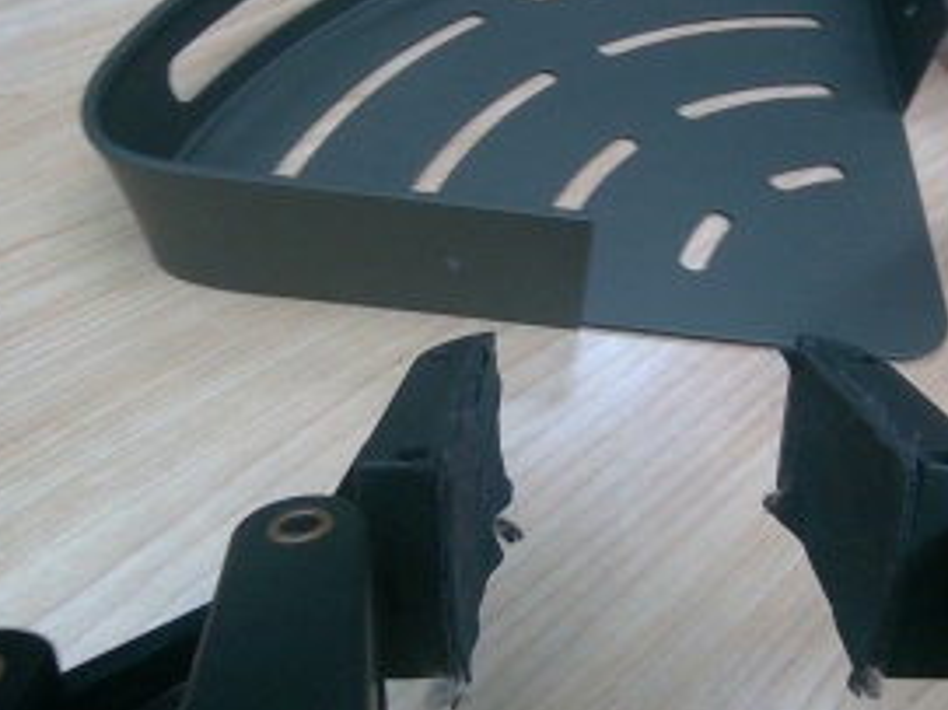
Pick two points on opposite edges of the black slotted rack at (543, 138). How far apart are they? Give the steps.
Real span ≈ 22.9 cm
Opposite edges: (99, 146), (907, 155)
Span in the image = √((907 − 99)² + (155 − 146)²) = 808 px
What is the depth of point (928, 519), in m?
0.074
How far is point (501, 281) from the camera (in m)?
0.188
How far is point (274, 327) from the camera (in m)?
0.195
